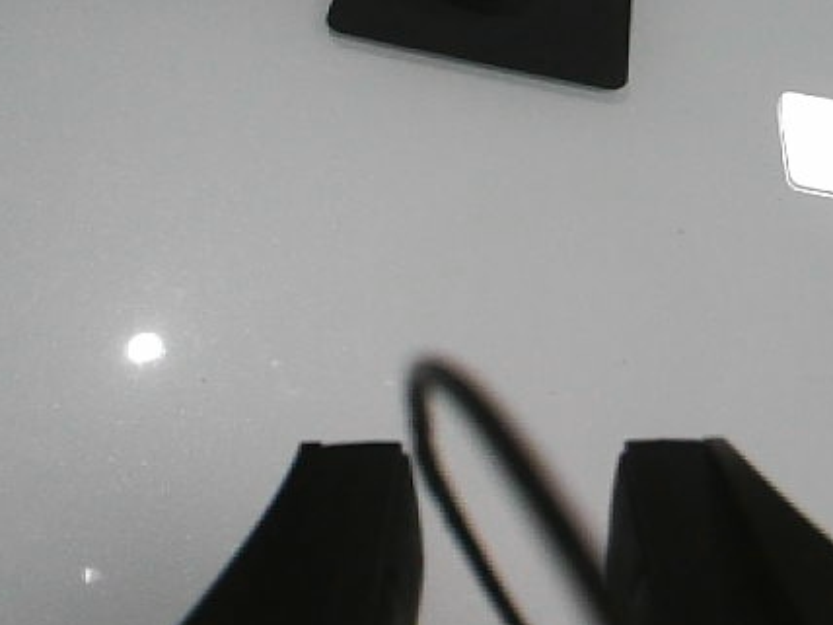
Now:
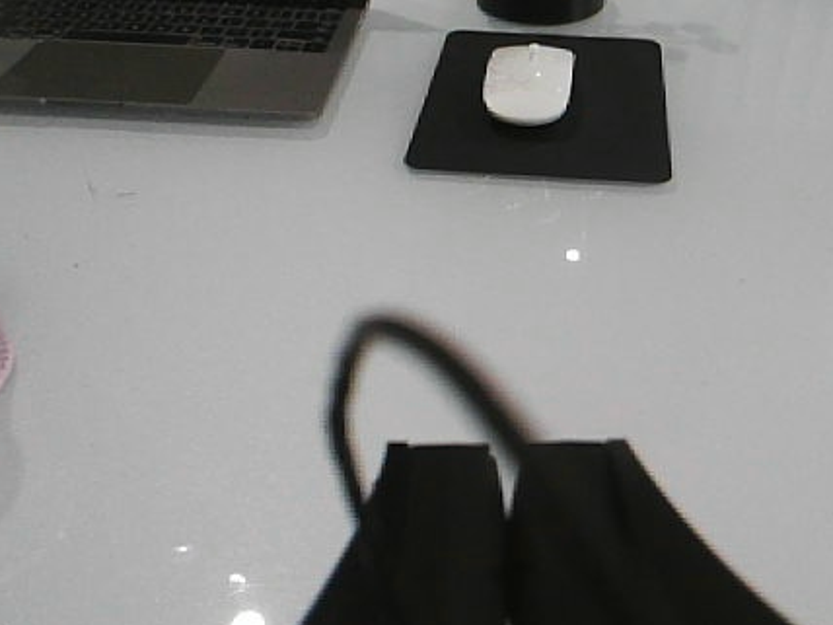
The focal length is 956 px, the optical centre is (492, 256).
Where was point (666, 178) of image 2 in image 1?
[621, 82]
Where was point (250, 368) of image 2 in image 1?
[126, 290]
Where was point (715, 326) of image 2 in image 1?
[646, 285]
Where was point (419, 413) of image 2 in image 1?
[315, 368]
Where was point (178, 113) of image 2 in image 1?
out of view
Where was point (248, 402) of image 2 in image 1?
[120, 335]
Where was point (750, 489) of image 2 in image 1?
hidden
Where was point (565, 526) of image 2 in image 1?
on the gripper
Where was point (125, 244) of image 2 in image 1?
out of view
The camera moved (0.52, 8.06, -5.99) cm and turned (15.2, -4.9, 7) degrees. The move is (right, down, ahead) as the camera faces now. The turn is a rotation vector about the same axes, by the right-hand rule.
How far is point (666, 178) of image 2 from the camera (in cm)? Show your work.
Same point in image 1: (621, 82)
Lens distortion: small
With the camera's turn undone = (621, 82) rotated by (-15.2, 4.9, -7) degrees = (696, 317)
Parallax in y = 317 − 178 = 139 px
Pixels from centre = 317 − 256 = 61 px
Depth = (focal length × move down − pixels from centre × move ahead) ÷ parallax = (956 × 8.06 − 61 × (-5.99)) ÷ 139 = (7705.36 − (-365.39)) ÷ 139 = 8070.75 ÷ 139 = 58.1 cm
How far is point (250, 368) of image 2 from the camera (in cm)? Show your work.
Same point in image 1: (126, 290)
Lens distortion: small
With the camera's turn undone = (126, 290) rotated by (-15.2, 4.9, -7) degrees = (224, 589)
Parallax in y = 589 − 368 = 221 px
Pixels from centre = 589 − 256 = 333 px
Depth = (focal length × move down − pixels from centre × move ahead) ÷ parallax = (956 × 8.06 − 333 × (-5.99)) ÷ 221 = (7705.36 − (-1994.67)) ÷ 221 = 9700.03 ÷ 221 = 43.9 cm
